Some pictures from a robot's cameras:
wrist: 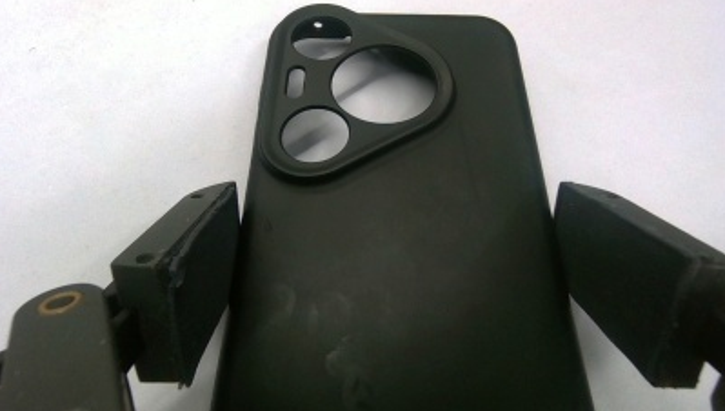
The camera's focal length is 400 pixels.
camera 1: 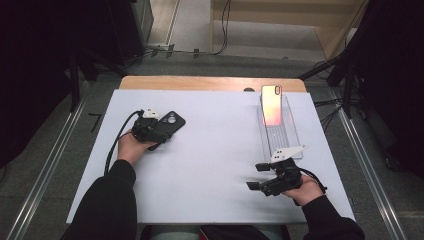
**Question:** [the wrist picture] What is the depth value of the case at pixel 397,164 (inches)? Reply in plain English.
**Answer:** I'd say 3.6 inches.

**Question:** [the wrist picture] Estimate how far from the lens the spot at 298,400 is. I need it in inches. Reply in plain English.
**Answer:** The camera is 2.8 inches from the spot at 298,400.

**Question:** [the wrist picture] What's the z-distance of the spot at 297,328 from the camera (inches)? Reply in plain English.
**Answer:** 3.0 inches from the camera.

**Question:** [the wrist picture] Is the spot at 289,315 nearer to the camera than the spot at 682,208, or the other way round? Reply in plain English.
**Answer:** The spot at 289,315.

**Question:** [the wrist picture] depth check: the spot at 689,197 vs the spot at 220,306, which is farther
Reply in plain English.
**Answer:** I think the spot at 689,197.

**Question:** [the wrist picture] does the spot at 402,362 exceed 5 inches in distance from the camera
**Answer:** no

